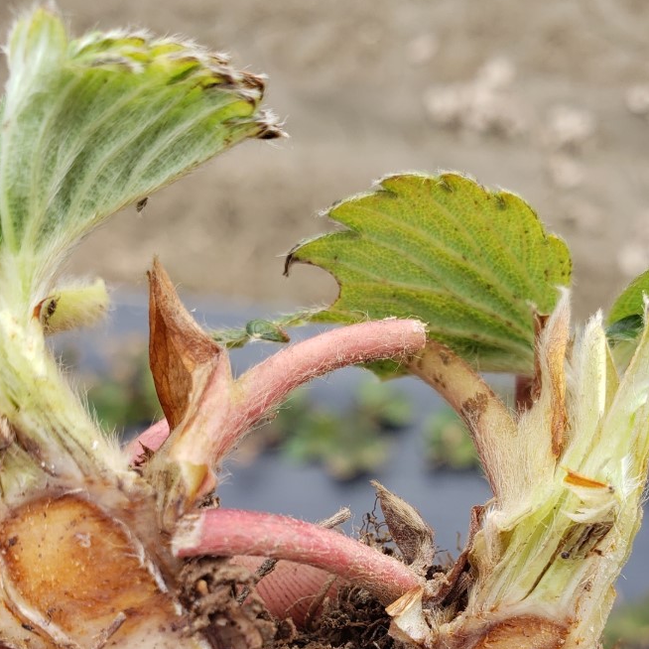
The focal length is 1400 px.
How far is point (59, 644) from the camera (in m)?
0.144
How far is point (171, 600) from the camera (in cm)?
14.4
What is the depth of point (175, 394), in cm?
15.1
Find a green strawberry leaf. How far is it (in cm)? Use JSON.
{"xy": [103, 131], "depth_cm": 14.4}
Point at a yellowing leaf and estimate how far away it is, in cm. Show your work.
Position in the image: (445, 265)
Edge pixels: (300, 245), (558, 295)
Size in the image = √((558 − 300)² + (295 − 245)²) = 263 px
Actual size ≈ 3.1 cm
Depth = focal length × actual size / size in the image = 1400 × 3.1 / 263 = 16.5 cm
